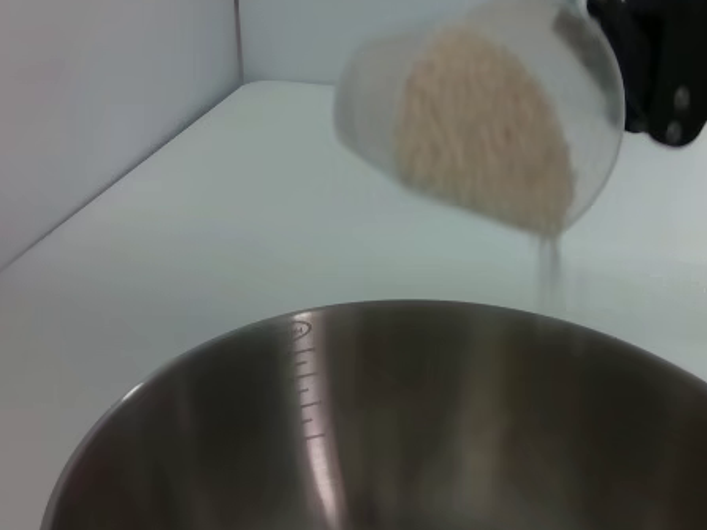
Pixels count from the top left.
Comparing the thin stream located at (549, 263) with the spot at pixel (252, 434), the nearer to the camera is the spot at pixel (252, 434).
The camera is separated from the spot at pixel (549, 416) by 36.9 centimeters.
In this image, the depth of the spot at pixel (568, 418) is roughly 36.6 centimeters.
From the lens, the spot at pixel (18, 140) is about 57.6 centimeters away.
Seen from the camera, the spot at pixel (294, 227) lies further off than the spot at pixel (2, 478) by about 20.6 centimeters.
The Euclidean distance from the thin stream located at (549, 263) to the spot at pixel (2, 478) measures 32.7 centimeters.
